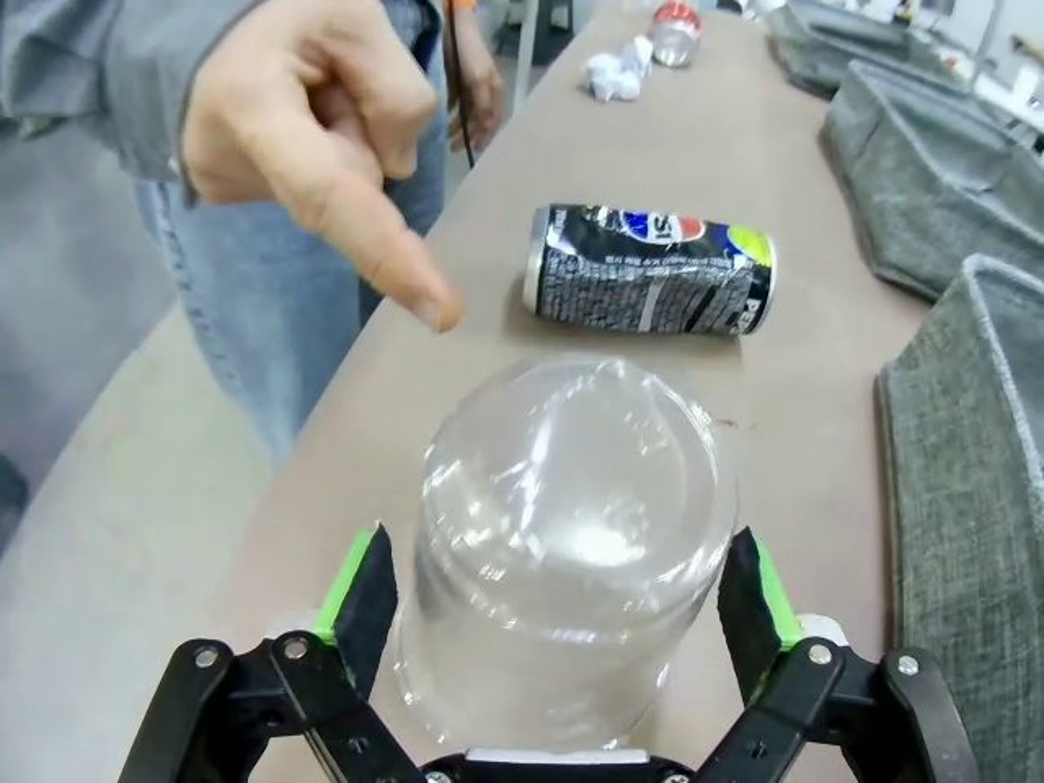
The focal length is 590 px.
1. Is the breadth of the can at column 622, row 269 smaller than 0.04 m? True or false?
False.
